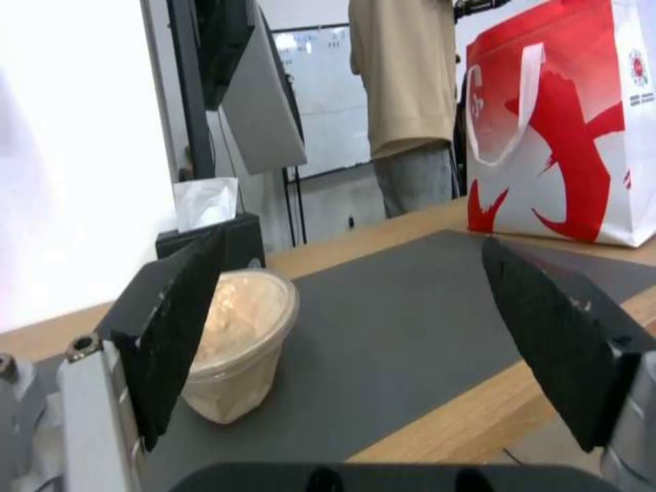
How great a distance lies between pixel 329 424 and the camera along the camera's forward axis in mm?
293

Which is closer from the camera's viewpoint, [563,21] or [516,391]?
[516,391]

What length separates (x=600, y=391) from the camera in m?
0.08

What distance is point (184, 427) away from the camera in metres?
0.32

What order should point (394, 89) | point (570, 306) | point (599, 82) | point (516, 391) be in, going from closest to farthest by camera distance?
point (570, 306), point (516, 391), point (599, 82), point (394, 89)

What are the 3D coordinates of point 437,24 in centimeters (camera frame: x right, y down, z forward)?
(39.7, -60.6, 119.5)

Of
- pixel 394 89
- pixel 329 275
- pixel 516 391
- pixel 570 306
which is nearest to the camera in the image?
pixel 570 306

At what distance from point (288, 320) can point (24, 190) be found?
2.293ft

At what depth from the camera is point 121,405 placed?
76 mm

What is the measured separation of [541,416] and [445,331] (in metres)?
0.12

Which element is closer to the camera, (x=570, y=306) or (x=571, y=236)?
(x=570, y=306)

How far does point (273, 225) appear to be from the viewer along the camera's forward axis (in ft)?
10.25

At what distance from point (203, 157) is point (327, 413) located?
759 mm

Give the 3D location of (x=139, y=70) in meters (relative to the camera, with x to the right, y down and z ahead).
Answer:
(-0.412, -0.290, 0.718)

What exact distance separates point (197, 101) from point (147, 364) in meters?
0.92

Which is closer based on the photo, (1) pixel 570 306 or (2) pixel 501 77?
(1) pixel 570 306

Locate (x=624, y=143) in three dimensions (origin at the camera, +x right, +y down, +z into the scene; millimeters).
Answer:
(417, -110, 463)

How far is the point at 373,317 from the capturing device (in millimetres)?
448

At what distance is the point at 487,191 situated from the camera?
2.102ft

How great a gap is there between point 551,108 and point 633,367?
529 millimetres

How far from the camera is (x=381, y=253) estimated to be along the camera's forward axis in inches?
27.32

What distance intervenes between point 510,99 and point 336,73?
9.413 feet

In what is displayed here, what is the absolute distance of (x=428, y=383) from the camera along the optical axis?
316 mm
